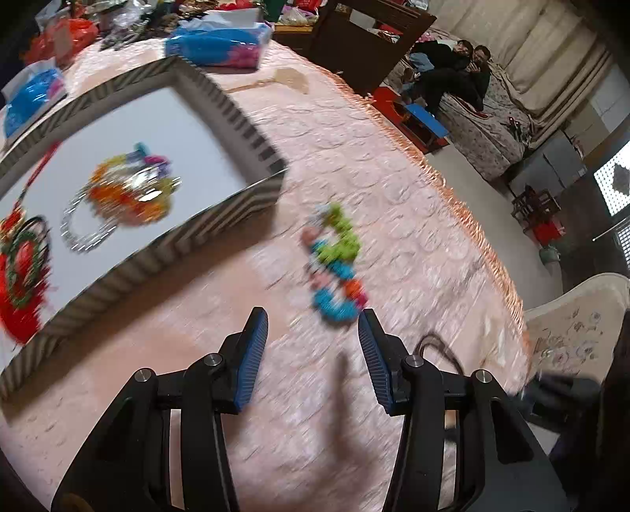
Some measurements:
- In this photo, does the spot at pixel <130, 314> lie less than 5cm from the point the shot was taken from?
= nope
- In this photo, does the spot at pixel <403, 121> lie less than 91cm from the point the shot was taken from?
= nope
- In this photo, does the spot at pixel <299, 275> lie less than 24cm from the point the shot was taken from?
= yep
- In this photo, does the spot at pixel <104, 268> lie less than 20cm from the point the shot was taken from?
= yep
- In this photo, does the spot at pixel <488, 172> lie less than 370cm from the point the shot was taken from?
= yep
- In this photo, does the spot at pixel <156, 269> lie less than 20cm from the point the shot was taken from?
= yep
